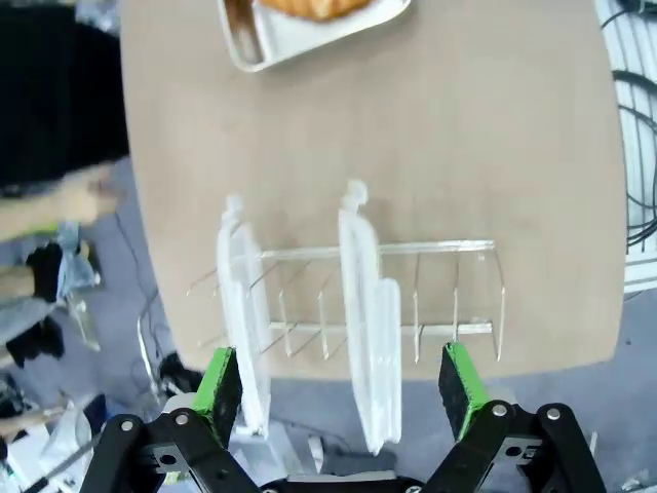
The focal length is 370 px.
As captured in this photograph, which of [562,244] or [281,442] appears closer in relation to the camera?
[562,244]

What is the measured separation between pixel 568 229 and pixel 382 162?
201mm

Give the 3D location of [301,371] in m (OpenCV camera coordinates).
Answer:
(-0.036, 0.157, 0.456)

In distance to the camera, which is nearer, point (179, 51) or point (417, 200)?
point (417, 200)

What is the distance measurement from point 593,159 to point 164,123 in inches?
19.66

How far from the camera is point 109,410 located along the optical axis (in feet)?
6.95

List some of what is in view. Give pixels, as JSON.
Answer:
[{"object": "wire rack", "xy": [453, 307]}]

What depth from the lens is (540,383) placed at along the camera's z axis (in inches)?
46.78

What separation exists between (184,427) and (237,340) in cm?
18.3

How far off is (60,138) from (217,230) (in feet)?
1.24

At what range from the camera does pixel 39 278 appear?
4.778 feet

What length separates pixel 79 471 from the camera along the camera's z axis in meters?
1.60

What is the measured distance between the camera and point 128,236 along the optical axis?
1.70 metres

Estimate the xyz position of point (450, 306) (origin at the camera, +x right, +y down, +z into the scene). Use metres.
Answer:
(0.127, 0.062, 0.376)

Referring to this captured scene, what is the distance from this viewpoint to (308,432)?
5.390ft

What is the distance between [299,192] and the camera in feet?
1.31

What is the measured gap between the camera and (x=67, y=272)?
1.60m

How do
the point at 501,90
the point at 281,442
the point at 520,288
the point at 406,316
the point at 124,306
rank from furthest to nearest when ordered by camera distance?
the point at 124,306 > the point at 281,442 > the point at 406,316 > the point at 520,288 > the point at 501,90
